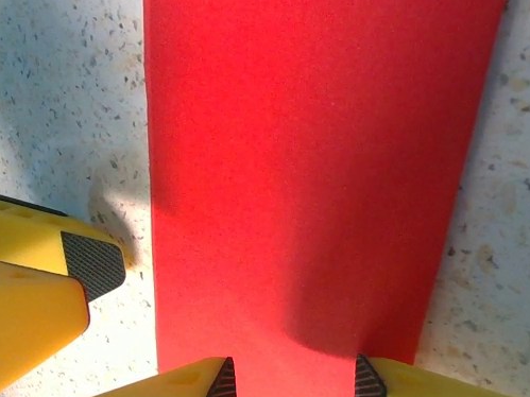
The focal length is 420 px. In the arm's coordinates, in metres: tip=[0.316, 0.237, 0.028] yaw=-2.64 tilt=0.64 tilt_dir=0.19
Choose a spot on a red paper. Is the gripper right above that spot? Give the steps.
Red paper: at (314, 90)
Going straight down, the gripper lands at: (337, 339)
Error right in the image: about -0.006 m
Error up in the image: about 0.062 m
Image right, in the arm's axes = (cos(yaw), sin(yaw)) = (cos(-2.64), sin(-2.64)) = (-0.877, -0.481)
Image up, in the arm's axes = (-sin(yaw), cos(yaw)) = (0.481, -0.877)
Move = error right * image right + error up * image up = -0.006 * (-0.877, -0.481) + 0.062 * (0.481, -0.877) = (0.035, -0.051) m
New position = tip + move = (0.316, 0.237) + (0.035, -0.051) = (0.351, 0.186) m
Distance to move = sqrt(0.035^2 + (-0.051)^2) = 0.062 m
Lined up (within 0.02 m)? 0.062 >= 0.02, so no
